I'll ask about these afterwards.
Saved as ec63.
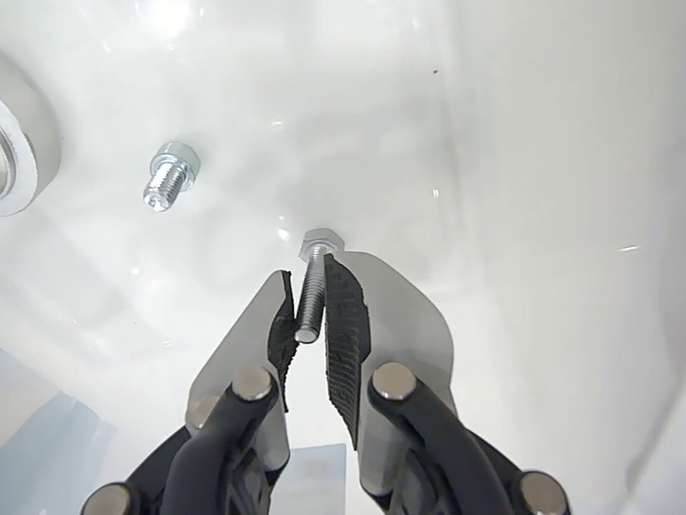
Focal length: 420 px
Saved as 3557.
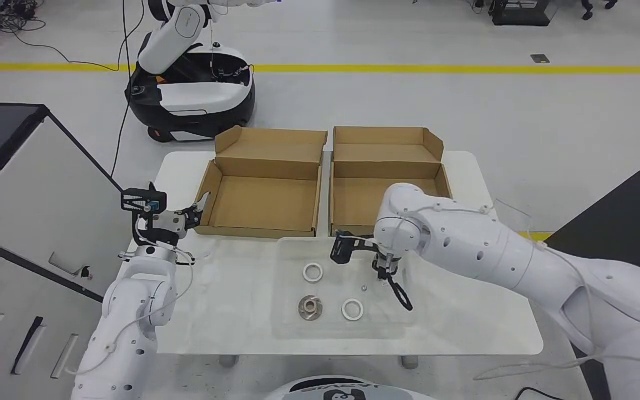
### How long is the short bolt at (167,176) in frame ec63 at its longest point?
About 2.1 cm.

